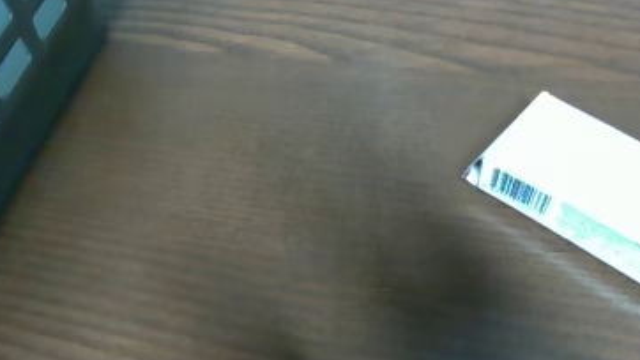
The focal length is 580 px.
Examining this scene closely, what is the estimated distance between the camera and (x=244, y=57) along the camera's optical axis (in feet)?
1.000

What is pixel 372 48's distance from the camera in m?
0.304

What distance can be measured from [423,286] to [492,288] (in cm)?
2.7

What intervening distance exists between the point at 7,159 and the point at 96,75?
0.074m

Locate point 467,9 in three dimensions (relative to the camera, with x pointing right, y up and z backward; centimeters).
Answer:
(8.1, 9.4, -31.7)

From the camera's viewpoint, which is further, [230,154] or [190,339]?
[230,154]

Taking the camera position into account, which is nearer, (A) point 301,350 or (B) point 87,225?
(A) point 301,350

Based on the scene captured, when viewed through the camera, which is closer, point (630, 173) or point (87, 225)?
point (630, 173)

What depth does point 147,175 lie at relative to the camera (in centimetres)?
26.5

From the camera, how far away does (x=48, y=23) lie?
257 millimetres

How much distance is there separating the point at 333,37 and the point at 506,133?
0.381 feet

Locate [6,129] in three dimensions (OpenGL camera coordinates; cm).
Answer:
(-13.1, 2.1, -24.2)

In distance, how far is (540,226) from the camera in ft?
0.781

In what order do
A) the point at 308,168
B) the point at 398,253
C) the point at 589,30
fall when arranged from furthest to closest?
the point at 589,30
the point at 308,168
the point at 398,253

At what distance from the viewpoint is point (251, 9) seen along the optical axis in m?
0.327

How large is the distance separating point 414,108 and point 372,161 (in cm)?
3.8

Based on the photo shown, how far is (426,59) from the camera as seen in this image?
11.72 inches

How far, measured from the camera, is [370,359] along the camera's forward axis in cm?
21.0

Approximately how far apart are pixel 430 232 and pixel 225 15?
0.570 feet

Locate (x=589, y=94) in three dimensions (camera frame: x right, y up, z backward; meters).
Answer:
(0.131, 0.042, -0.278)

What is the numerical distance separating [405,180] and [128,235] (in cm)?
12.3

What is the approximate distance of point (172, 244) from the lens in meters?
0.243

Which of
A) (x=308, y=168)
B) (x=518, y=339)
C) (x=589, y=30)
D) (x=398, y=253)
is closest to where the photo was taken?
(x=518, y=339)
